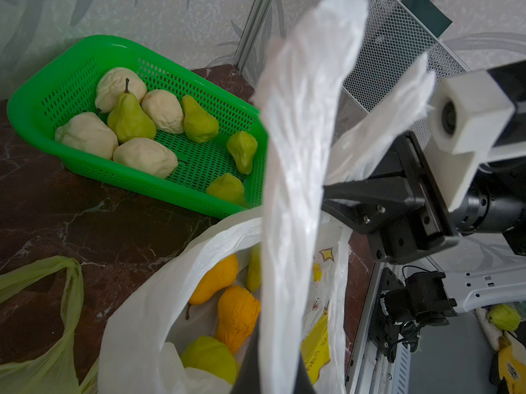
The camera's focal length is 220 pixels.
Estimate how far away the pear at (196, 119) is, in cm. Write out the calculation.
Real size ≈ 5.8 cm
Edge pixels: (185, 132), (205, 110)
Apparent size = √((205 − 185)² + (132 − 110)²) = 30 px
Depth = focal length × real size ÷ apparent size = 220 × 5.8 ÷ 30 = 42.5 cm
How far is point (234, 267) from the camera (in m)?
0.335
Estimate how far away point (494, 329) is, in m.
0.687
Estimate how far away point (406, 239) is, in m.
0.181
